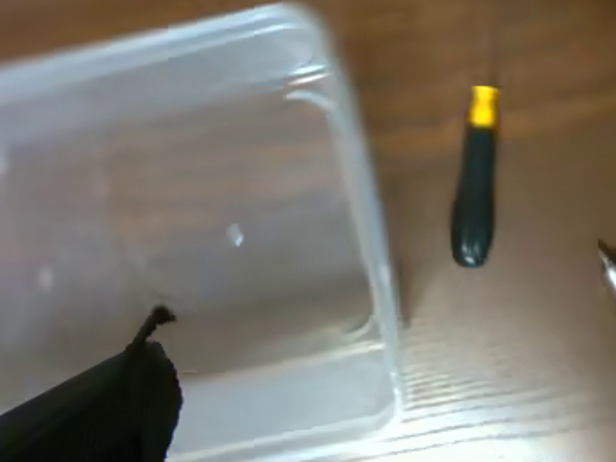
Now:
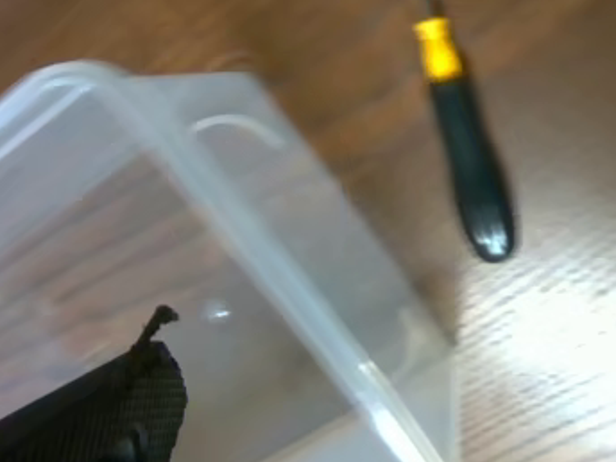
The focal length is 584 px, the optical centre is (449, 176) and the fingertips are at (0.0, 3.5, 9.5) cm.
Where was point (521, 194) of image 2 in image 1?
[498, 226]
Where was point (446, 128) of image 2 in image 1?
[468, 160]
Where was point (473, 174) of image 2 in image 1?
[475, 199]
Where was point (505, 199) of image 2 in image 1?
[490, 225]
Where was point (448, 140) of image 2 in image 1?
[465, 169]
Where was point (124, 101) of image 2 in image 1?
[305, 44]
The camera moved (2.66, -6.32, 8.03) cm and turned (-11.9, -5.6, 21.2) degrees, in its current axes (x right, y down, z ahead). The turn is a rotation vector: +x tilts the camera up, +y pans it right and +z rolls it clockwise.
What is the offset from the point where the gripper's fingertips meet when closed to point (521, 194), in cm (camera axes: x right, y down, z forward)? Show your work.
Match in image 1: (498, 226)
Lens distortion: small
With the camera's turn undone = (498, 226) rotated by (11.9, 5.6, -21.2) degrees = (548, 74)
Shift in y = 74 - 194 = -120 px
Pixels from centre = 74 - 176 = -102 px
Depth = (focal length * move down - pixels from centre * move ahead) / shift = (584 * (-6.32) - (-102) * 8.03) / (-120) = (-3690.88 - (-819.06)) / (-120) = -2871.82 / (-120) = 23.9 cm
Right of the camera = (x - centre x) * depth / focal length = (521 - 449) * 23.9 / 584 = 2.9 cm
Down from the camera = (y - centre y) * depth / focal length = (194 - 176) * 23.9 / 584 = 0.7 cm
Offset = (right, down, depth) - fingertips = (2.9, 0.7, 23.9) - (0.0, 3.5, 9.5) = (2.9, -2.8, 14.4) cm
If I closed now, would that point be between the fingertips? no
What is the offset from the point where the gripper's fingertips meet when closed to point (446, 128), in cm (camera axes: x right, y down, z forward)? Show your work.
Match in image 1: (468, 160)
Lens distortion: small
With the camera's turn undone = (468, 160) rotated by (11.9, 5.6, -21.2) degrees = (496, 21)
Shift in y = 21 - 128 = -107 px
Pixels from centre = 21 - 176 = -155 px
Depth = (focal length * move down - pixels from centre * move ahead) / shift = (584 * (-6.32) - (-155) * 8.03) / (-107) = (-3690.88 - (-1244.65)) / (-107) = -2446.23 / (-107) = 22.9 cm
Right of the camera = (x - centre x) * depth / focal length = (446 - 449) * 22.9 / 584 = -0.1 cm
Down from the camera = (y - centre y) * depth / focal length = (128 - 176) * 22.9 / 584 = -1.9 cm
Offset = (right, down, depth) - fingertips = (-0.1, -1.9, 22.9) - (0.0, 3.5, 9.5) = (-0.1, -5.4, 13.4) cm
If I closed now, would that point be between the fingertips? no
